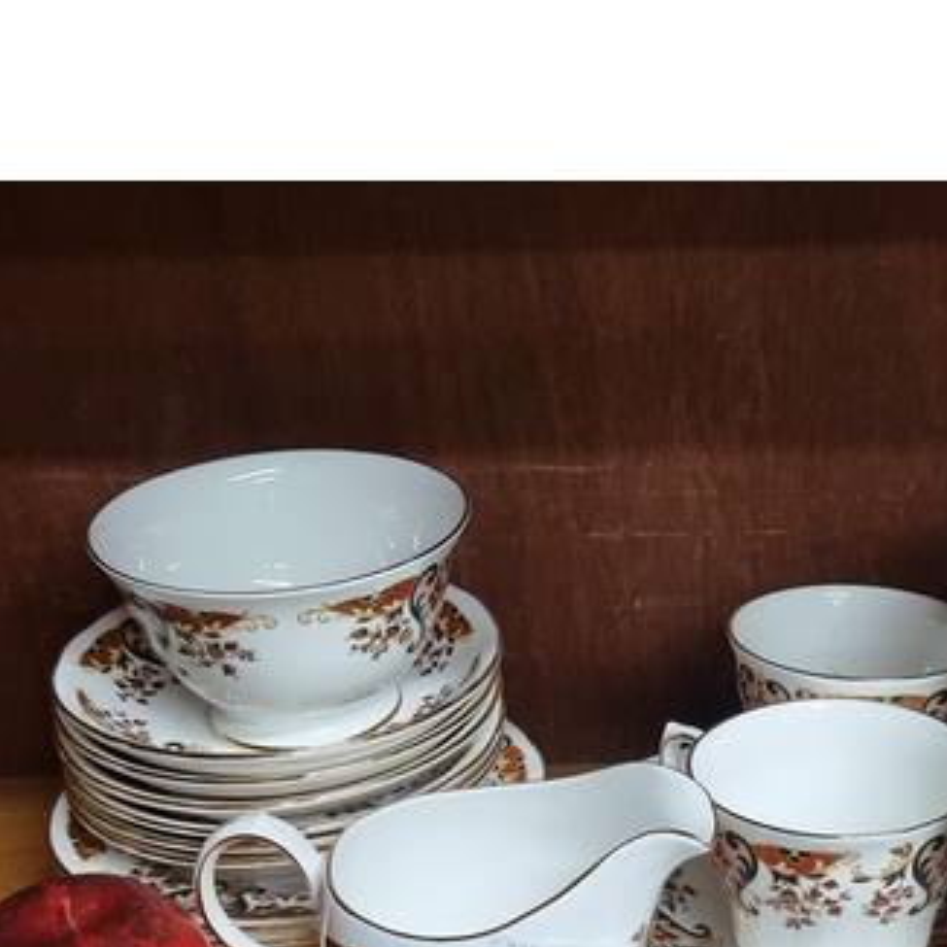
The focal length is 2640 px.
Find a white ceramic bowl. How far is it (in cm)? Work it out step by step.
Location: (287, 584)
Endpoints: (94, 560), (447, 584)
Size in pixels = √((447 − 94)² + (584 − 560)²) = 354 px
Actual size ≈ 10.8 cm
Depth = focal length × actual size ÷ size in pixels = 2640 × 10.8 ÷ 354 = 80.5 cm
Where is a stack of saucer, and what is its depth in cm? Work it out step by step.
Location: (219, 779)
Endpoints: (56, 808), (517, 732)
Size in pixels = √((517 − 56)² + (808 − 732)²) = 467 px
Actual size ≈ 14.2 cm
Depth = focal length × actual size ÷ size in pixels = 2640 × 14.2 ÷ 467 = 80.3 cm
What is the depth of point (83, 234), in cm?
82.2
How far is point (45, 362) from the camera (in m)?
0.842
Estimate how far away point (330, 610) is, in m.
0.765
